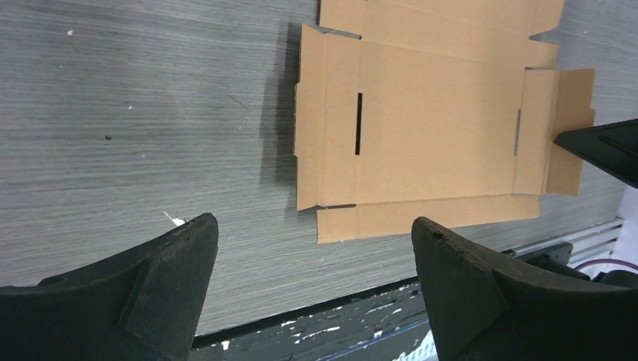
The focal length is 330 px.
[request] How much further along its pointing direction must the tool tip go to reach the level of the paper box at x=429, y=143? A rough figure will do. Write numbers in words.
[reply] One hundred forty-two millimetres
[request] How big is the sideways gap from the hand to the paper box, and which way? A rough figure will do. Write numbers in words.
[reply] Right one hundred six millimetres
